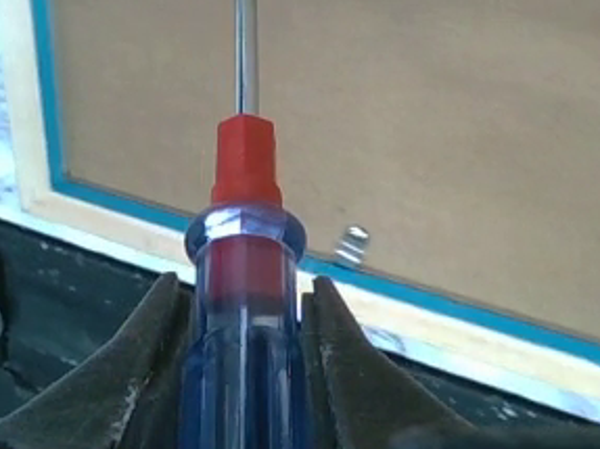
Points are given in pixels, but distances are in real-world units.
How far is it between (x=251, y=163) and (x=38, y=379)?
28.7 cm

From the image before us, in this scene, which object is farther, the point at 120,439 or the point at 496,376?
the point at 496,376

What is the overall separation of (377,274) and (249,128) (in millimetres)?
131

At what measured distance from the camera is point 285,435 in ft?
0.362

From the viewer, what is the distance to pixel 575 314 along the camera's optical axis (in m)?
0.250

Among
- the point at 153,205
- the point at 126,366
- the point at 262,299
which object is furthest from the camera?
the point at 153,205

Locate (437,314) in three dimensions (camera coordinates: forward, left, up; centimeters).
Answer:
(27.1, -4.5, -2.9)

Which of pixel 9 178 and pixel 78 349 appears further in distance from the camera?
pixel 78 349

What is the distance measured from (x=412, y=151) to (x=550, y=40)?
5.2 centimetres

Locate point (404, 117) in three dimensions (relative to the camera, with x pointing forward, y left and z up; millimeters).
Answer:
(239, -30, 31)

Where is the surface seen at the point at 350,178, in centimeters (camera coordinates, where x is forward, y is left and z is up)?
(25.7, -1.6, 1.5)

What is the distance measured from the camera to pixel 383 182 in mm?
253

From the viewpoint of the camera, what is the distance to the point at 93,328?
14.24 inches

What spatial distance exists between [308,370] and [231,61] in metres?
0.170

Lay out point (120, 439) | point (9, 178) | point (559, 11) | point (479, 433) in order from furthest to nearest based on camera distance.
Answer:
1. point (9, 178)
2. point (559, 11)
3. point (120, 439)
4. point (479, 433)

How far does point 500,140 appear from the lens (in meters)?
0.230

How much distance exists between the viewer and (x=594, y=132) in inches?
8.62

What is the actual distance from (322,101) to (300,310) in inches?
5.08

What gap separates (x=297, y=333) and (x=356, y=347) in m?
0.017

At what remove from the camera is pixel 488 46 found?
0.218 m

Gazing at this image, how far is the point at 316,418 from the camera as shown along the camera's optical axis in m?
0.085

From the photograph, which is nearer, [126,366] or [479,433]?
[479,433]

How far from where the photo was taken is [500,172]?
235 mm
